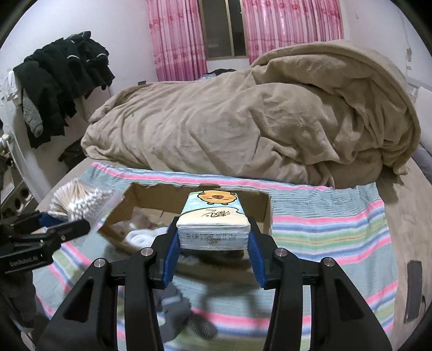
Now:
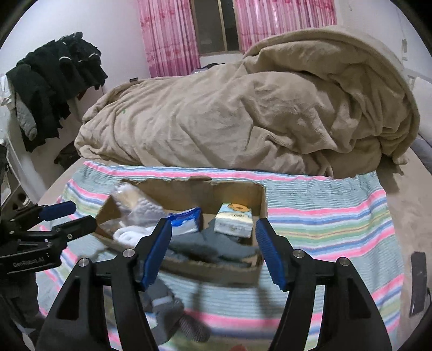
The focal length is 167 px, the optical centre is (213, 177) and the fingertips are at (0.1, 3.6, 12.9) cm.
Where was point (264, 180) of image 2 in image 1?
[269, 189]
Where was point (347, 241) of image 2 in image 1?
[345, 249]
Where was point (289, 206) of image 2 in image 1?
[292, 214]
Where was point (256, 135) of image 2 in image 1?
[263, 145]
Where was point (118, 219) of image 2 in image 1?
[128, 221]
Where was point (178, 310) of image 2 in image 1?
[185, 310]
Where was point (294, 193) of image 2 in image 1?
[297, 202]
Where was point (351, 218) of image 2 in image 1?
[349, 227]
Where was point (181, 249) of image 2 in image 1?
[191, 252]
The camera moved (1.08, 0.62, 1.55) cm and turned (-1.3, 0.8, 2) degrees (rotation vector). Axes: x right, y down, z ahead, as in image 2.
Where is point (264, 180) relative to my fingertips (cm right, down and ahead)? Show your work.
In image 1: (269, 189)
Lens distortion: small
Corrected for the turn = (269, 189) rotated by (1.3, -0.8, -2) degrees = (267, 183)
Disparity in x = 267 - 264 = 3 px, too small to triangulate
Depth ~ 30.9 cm
Right of the camera ~ 9.7 cm
Down from the camera ~ 0.7 cm
Offset = (right, down, depth) - fingertips = (9.7, 0.7, 30.9) - (0.1, 3.6, 12.9) = (9.6, -2.9, 18.0) cm
Between the fingers? no
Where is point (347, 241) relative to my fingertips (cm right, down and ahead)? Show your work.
In image 1: (345, 249)
Lens distortion: too large to triangulate
Depth ~ 19.5 cm
Right of the camera ~ 22.3 cm
Down from the camera ~ 10.8 cm
Offset = (right, down, depth) - fingertips = (22.3, 10.8, 19.5) - (0.1, 3.6, 12.9) = (22.2, 7.2, 6.6) cm
Between the fingers? no
